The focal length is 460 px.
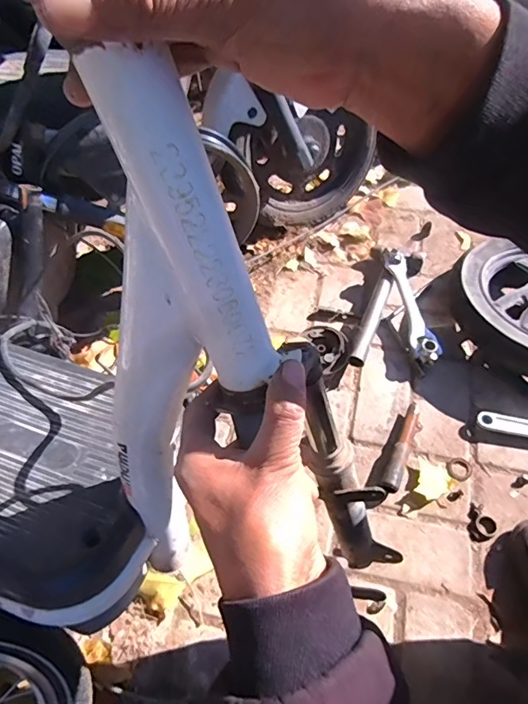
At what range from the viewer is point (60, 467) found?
1.548 ft

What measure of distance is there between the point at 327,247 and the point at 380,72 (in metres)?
0.846

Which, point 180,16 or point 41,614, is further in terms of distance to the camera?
point 41,614

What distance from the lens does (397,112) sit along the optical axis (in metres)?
0.202

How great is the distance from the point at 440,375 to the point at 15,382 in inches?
26.35

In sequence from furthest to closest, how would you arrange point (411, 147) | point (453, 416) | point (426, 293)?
1. point (426, 293)
2. point (453, 416)
3. point (411, 147)

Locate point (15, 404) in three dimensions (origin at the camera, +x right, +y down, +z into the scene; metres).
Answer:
(-0.288, 0.061, 0.529)

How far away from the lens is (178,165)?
19.4 centimetres

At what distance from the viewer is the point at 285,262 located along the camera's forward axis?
993 millimetres

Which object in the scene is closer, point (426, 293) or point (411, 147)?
point (411, 147)

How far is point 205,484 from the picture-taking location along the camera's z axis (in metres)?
0.240

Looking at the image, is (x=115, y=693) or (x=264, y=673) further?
(x=115, y=693)

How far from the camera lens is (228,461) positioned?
247 mm

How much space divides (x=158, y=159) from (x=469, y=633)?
2.287 feet

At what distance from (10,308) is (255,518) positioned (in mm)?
685

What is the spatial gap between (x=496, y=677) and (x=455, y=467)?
274 mm

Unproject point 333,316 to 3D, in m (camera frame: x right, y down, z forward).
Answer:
(0.136, -0.069, 0.890)

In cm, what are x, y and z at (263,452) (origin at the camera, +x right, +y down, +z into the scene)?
(-0.1, 5.3, 23.8)

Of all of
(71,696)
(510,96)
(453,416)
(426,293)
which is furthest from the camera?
(426,293)

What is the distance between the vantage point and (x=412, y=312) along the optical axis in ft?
2.815

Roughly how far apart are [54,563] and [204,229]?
34.9cm

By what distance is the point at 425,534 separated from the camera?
0.677 metres

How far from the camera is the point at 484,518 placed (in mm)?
682
